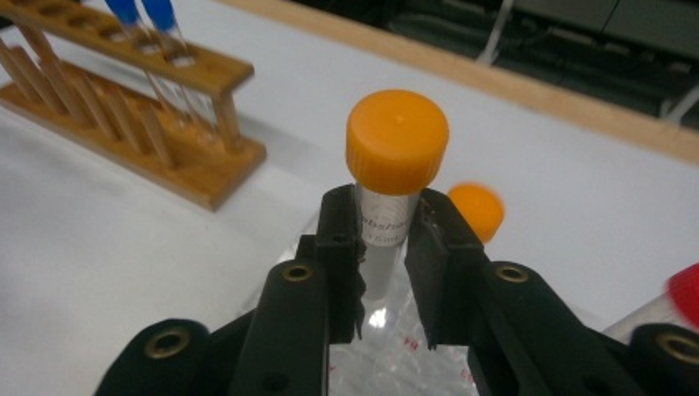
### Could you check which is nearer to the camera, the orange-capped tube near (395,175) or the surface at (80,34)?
the orange-capped tube near (395,175)

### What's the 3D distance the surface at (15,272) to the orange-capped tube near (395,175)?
~27.3 centimetres

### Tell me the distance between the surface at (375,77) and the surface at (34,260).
~32.8 centimetres

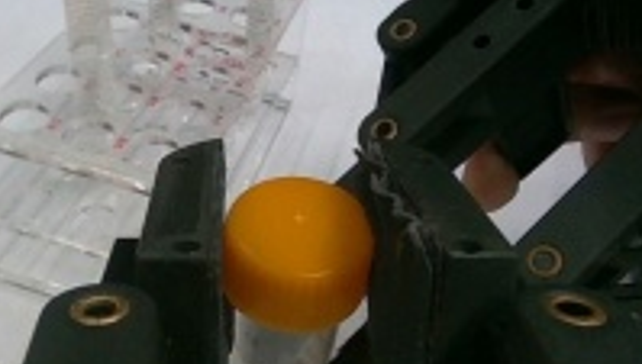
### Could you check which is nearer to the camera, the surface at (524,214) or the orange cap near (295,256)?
the orange cap near (295,256)

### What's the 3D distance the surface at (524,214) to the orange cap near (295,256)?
~26.1 centimetres

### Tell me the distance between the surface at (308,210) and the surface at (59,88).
~18.0 centimetres

